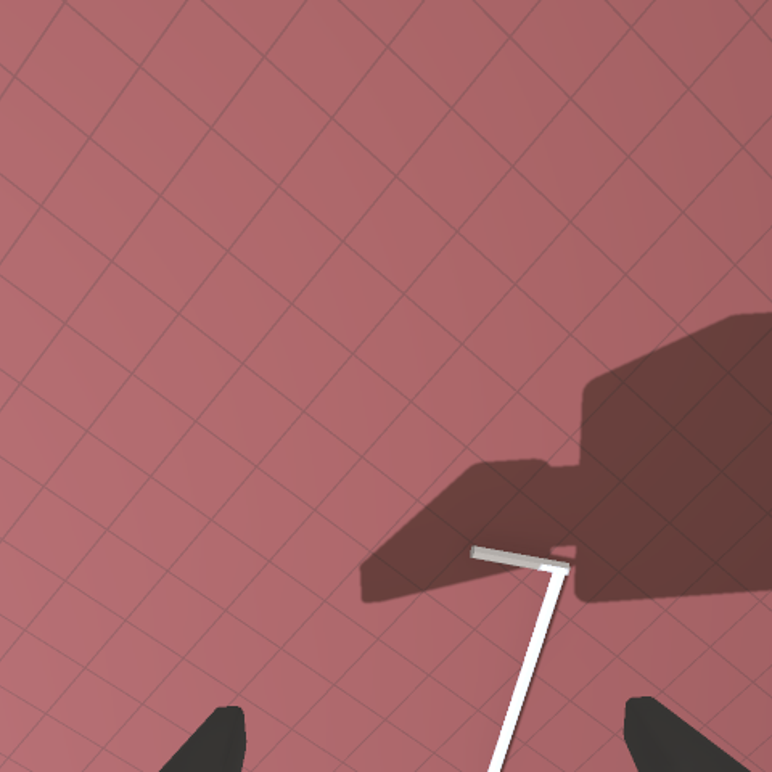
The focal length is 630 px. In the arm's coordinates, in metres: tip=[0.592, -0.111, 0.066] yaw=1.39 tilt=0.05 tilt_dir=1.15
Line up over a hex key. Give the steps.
Hex key: pixel (536, 639)
Going straight down, the gripper lands at: (413, 619)
Offset right in the picture ≈ 0.032 m
Offset up in the picture ≈ -0.006 m
Picture right, in the arm's axes = (cos(yaw), sin(yaw)) = (cos(1.39), sin(1.39)) = (0.180, 0.984)
Picture up, in the arm's axes = (-sin(yaw), cos(yaw)) = (-0.984, 0.180)
Move = offset right × picture right + offset up × picture up = 0.032 × (0.180, 0.984) + (-0.006) × (-0.984, 0.180) = (0.012, 0.030) m
Target = tip + move = (0.592, -0.111) + (0.012, 0.030) = (0.604, -0.081) m
Length of the move = √(0.012² + 0.030²) = 0.032 m
Lined up before the move (within 0.02 m)? 0.032 ≥ 0.02, so no
